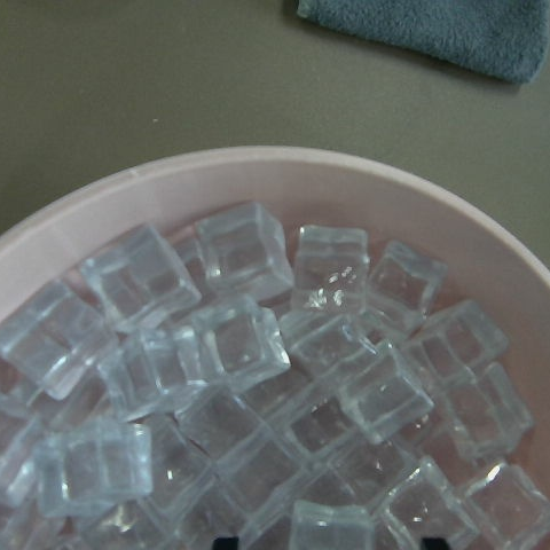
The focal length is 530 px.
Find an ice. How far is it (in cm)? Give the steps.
Location: (55, 337)
Opposite edges: (21, 371), (87, 305)
Size in pixels = √((87 - 21)² + (371 - 305)²) = 93 px
Physical size ≈ 2.4 cm
Distance = focal length × physical size / size in pixels = 530 × 2.4 / 93 = 13.7 cm
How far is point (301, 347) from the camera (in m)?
0.166
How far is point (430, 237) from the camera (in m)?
0.157
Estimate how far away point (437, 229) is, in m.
0.152
